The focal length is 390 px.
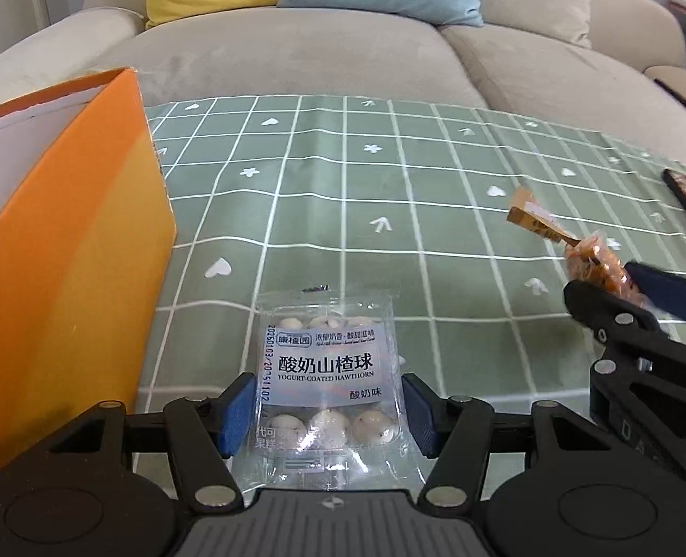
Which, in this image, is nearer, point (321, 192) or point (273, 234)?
point (273, 234)

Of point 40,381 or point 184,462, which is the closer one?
point 184,462

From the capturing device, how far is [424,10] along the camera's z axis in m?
0.665

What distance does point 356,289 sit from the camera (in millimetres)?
214

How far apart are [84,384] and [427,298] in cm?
17.3

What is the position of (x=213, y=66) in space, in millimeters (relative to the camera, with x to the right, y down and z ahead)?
(-171, -286, 452)

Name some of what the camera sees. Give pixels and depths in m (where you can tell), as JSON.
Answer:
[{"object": "tan packet", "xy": [533, 216]}, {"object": "yogurt hawthorn pack", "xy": [328, 390], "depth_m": 0.142}, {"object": "orange snack packet", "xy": [594, 266], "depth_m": 0.147}, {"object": "green checked tablecloth", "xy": [383, 190], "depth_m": 0.277}, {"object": "orange box", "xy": [68, 274], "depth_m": 0.113}]

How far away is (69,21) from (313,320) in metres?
1.057

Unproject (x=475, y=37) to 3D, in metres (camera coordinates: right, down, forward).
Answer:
(0.248, -0.449, 0.601)

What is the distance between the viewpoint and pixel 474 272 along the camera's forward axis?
22.7 cm

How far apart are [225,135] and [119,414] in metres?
0.299

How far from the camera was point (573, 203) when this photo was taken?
0.939 feet

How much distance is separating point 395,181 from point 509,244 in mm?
96

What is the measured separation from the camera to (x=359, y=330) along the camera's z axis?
0.159 m

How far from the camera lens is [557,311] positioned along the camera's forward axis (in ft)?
0.682

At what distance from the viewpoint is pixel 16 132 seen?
0.542 feet

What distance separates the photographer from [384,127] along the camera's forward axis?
1.127 feet

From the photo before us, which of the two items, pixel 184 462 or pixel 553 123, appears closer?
pixel 184 462
